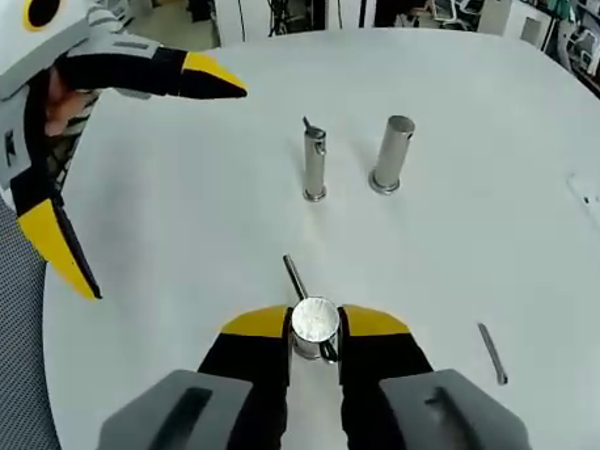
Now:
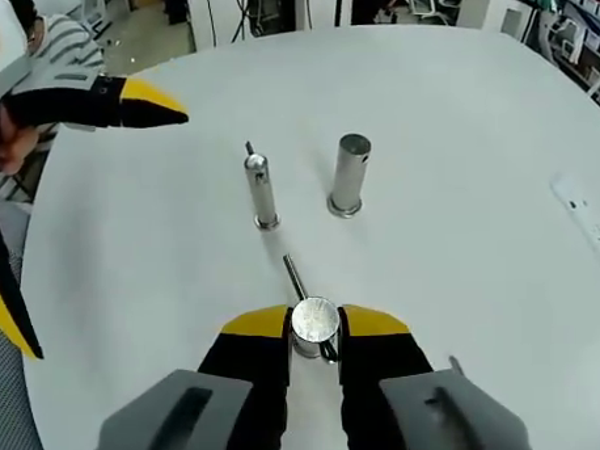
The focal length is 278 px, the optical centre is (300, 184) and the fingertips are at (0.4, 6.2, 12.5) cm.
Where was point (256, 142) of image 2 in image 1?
[309, 119]
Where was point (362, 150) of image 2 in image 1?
[407, 128]
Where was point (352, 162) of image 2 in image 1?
[397, 140]
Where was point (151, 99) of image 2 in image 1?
[212, 72]
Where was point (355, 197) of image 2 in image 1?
[395, 175]
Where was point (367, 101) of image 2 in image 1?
[399, 95]
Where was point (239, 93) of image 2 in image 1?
[279, 82]
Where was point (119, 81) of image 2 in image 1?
[181, 53]
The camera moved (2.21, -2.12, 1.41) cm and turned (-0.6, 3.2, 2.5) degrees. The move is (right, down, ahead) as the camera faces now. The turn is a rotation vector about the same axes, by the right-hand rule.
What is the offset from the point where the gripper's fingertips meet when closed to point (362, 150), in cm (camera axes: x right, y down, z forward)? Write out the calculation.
Match in image 1: (407, 128)
Lens distortion: too large to triangulate
Depth ≈ 16.3 cm
Right of the camera = (x − centre x) × depth ÷ focal length = (362 − 300) × 16.3 ÷ 278 = 3.6 cm
Down from the camera = (y − centre y) × depth ÷ focal length = (150 − 184) × 16.3 ÷ 278 = -2.0 cm
Offset = (right, down, depth) − fingertips = (3.6, -2.0, 16.3) − (0.4, 6.2, 12.5) = (3.2, -8.2, 3.8) cm
Between the fingers? no
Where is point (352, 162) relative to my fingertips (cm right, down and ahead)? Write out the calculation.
Match in image 1: (397, 140)
Lens distortion: too large to triangulate
Depth ≈ 16.8 cm
Right of the camera = (x − centre x) × depth ÷ focal length = (352 − 300) × 16.8 ÷ 278 = 3.1 cm
Down from the camera = (y − centre y) × depth ÷ focal length = (162 − 184) × 16.8 ÷ 278 = -1.3 cm
Offset = (right, down, depth) − fingertips = (3.1, -1.3, 16.8) − (0.4, 6.2, 12.5) = (2.7, -7.5, 4.3) cm
Between the fingers? no
